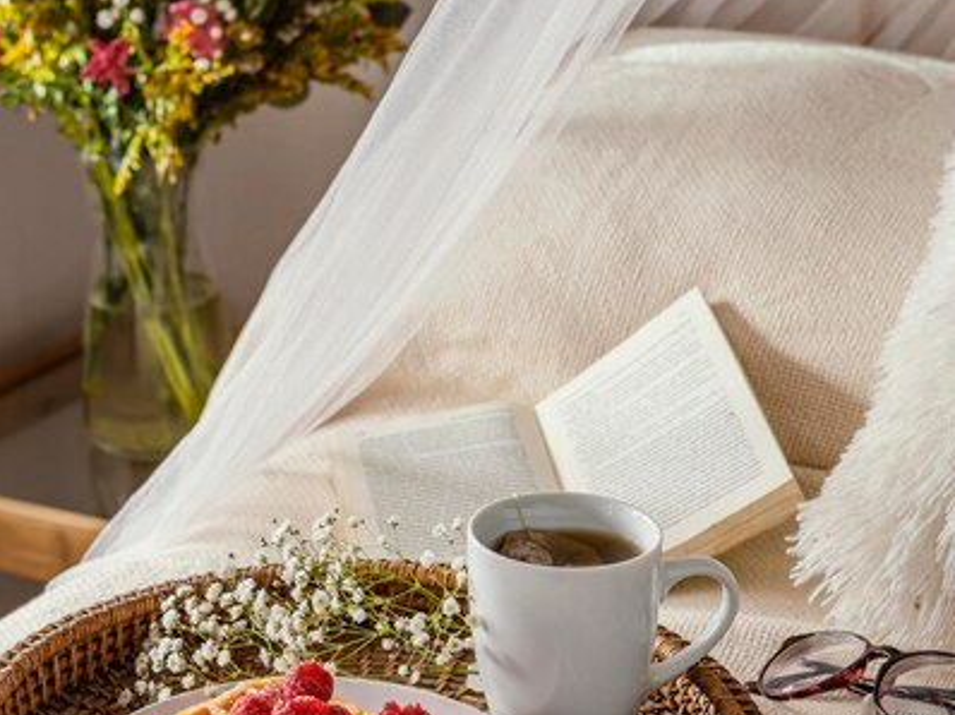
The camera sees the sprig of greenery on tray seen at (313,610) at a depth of 1.61 meters.
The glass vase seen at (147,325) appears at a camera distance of 2.30 meters.
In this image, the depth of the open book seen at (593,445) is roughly 1.87 meters.
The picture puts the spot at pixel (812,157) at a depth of 1.95 meters.
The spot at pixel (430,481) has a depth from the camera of 1.87 meters.
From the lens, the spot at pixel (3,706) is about 1.52 meters away.
